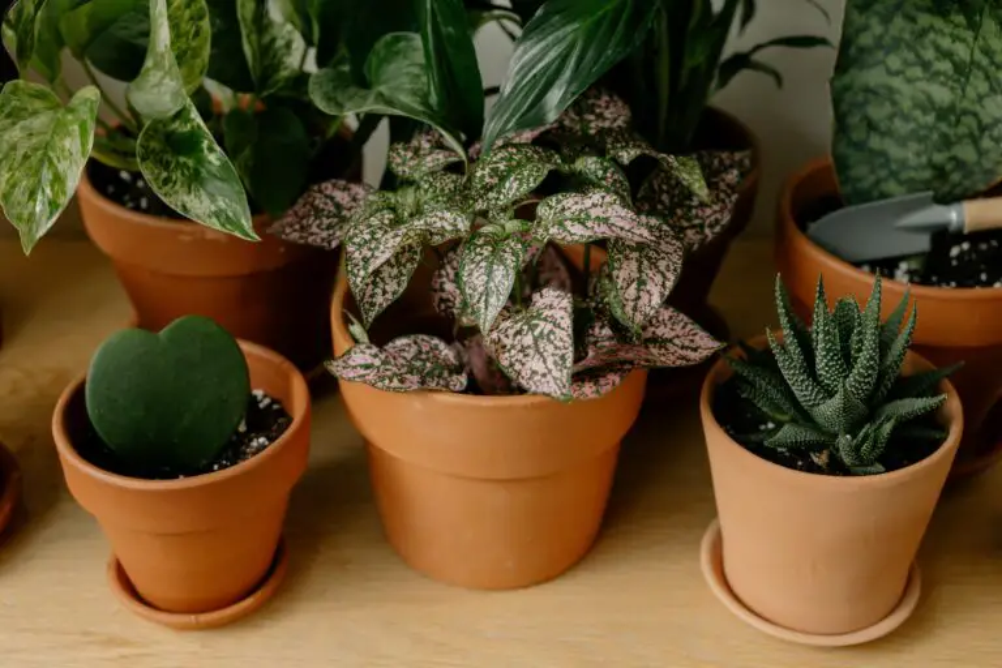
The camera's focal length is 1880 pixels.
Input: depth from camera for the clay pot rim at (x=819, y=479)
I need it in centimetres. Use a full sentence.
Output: Seen from the camera, the clay pot rim at (x=819, y=479) lies at a depth of 66.1cm.
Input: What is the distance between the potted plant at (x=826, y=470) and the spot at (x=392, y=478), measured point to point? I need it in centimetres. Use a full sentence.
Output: The actual distance between the potted plant at (x=826, y=470) and the spot at (x=392, y=478) is close to 16.4cm.
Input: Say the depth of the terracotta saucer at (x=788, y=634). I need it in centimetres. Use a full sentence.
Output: The picture puts the terracotta saucer at (x=788, y=634) at a depth of 70.6cm.
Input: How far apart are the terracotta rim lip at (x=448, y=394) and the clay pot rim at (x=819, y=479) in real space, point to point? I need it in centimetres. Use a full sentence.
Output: The terracotta rim lip at (x=448, y=394) and the clay pot rim at (x=819, y=479) are 13.5cm apart.
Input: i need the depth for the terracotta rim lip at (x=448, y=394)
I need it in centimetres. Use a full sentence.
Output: From the lens, the terracotta rim lip at (x=448, y=394) is about 67.4cm away.
